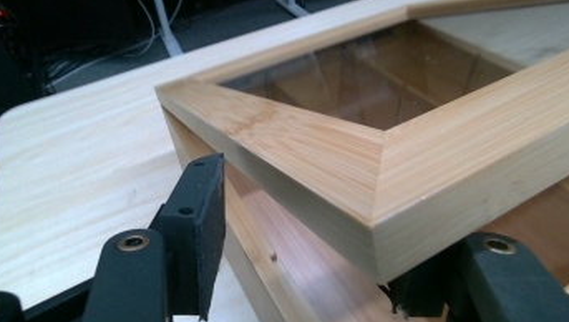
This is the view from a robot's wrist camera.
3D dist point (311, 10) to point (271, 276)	244 cm.
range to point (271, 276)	14 cm.
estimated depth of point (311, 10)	235 cm.
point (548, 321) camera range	5 cm.
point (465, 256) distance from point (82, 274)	25 cm.
